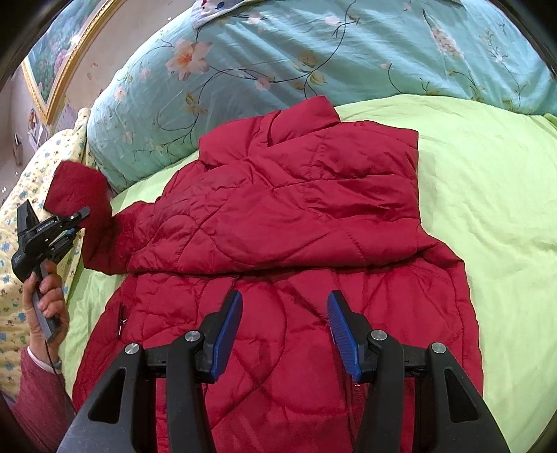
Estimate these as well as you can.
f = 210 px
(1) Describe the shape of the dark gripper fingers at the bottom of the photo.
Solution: They are long and narrow, angled upward with flat, squared-off tips.
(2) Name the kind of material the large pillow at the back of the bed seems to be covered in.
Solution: Printed fabric
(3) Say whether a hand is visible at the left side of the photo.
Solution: Yes, a hand is visible.
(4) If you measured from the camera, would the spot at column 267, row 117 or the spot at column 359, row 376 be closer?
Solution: I'd say the spot at column 359, row 376.
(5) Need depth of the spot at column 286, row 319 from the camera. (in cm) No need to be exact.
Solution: Roughly 17 cm.
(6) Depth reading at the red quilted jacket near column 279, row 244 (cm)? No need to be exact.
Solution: Somewhere near 19 cm.
